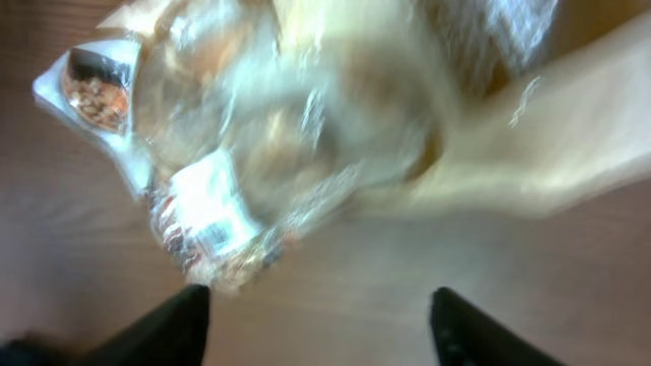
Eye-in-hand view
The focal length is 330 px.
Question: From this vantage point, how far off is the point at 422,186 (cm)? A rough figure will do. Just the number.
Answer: 15

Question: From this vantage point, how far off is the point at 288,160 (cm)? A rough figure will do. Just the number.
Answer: 17

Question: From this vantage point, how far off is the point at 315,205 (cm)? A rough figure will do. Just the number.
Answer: 17

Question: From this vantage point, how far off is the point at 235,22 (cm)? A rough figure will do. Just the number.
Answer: 15

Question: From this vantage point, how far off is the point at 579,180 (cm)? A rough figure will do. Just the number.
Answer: 13

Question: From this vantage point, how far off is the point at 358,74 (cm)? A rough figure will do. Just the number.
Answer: 14

